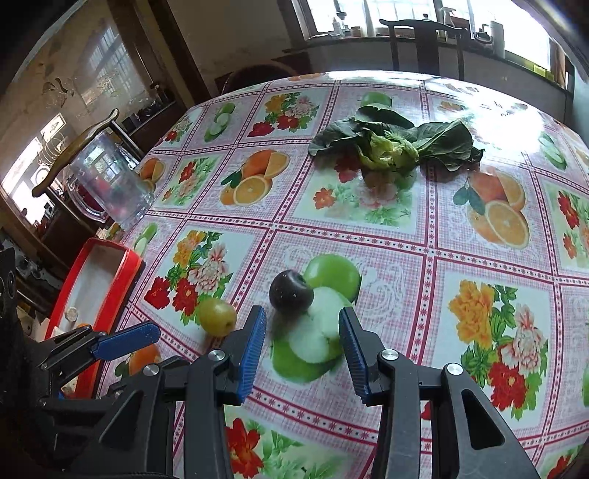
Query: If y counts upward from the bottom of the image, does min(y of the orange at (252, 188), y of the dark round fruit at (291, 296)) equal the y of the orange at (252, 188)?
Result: no
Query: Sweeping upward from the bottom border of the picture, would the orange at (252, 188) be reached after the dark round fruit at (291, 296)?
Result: yes
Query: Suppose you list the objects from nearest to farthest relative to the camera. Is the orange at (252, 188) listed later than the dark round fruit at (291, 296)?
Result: yes
